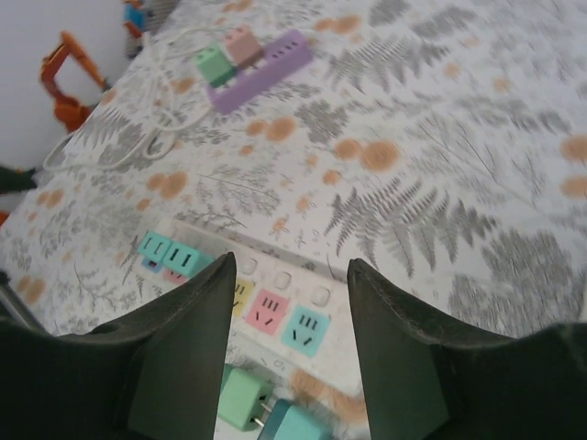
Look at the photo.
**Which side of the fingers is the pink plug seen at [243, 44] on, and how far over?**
Estimate: 7.1 cm left.

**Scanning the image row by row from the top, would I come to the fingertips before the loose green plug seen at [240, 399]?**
Yes.

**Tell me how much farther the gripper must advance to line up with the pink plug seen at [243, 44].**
The pink plug seen at [243, 44] is 41.6 cm ahead.

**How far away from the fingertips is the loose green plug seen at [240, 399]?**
roughly 20.5 cm

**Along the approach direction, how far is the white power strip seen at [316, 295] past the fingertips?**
The white power strip seen at [316, 295]: 6.8 cm.

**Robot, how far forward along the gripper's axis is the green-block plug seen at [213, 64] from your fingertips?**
Approximately 40.3 cm.

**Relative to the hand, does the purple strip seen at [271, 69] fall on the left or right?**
Left for the purple strip seen at [271, 69].

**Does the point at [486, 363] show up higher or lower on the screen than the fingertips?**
The point at [486, 363] is lower in the frame.

